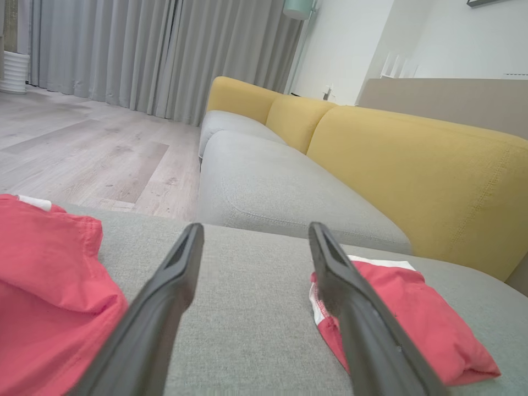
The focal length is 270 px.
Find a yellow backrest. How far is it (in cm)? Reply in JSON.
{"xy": [463, 182], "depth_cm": 69.2}
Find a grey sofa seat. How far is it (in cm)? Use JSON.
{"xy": [269, 191], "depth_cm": 69.7}
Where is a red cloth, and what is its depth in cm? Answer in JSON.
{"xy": [15, 303], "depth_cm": 16.5}
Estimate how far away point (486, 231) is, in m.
0.681
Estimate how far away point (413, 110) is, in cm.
132.6
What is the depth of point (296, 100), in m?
2.043
